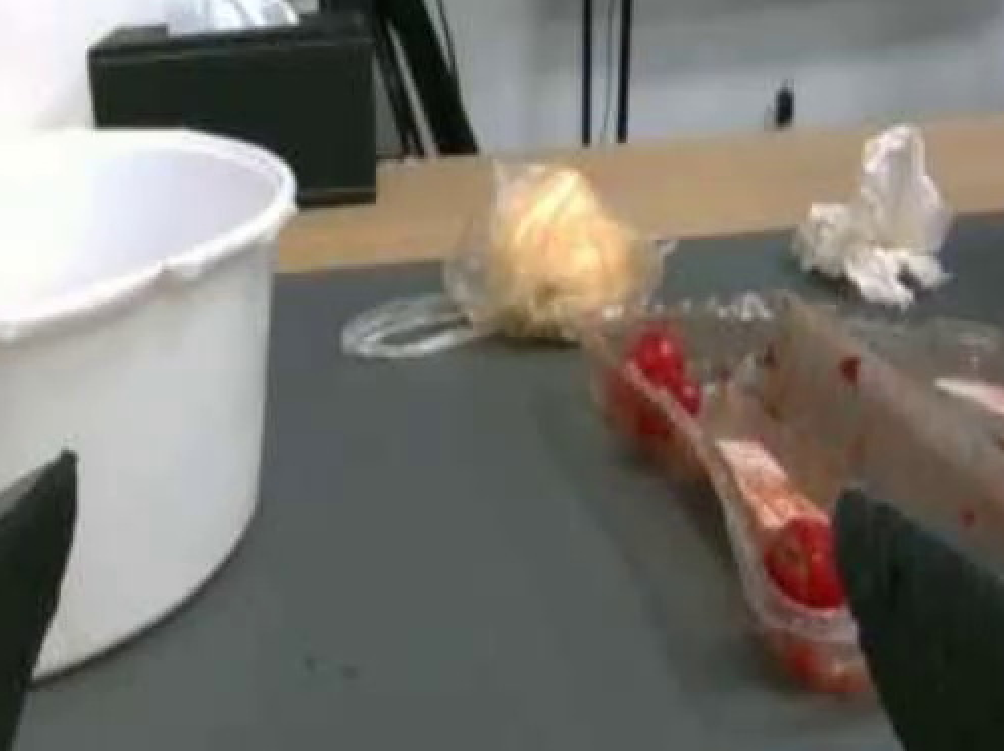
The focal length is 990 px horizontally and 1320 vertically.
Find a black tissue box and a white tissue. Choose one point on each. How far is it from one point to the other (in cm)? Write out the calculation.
Black tissue box: at (291, 87), depth: about 68.3 cm
White tissue: at (877, 245), depth: about 50.6 cm
Offset across the image: about 33.8 cm
Depth offset = 68.3 - 50.6 = 17.7 cm
Distance = sqrt(offset across the image^2 + depth offset^2) = sqrt(33.8^2 + 17.7^2) = 38.2 cm
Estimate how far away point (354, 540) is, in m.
0.353
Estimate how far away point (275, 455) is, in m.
0.405
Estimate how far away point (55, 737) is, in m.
0.283
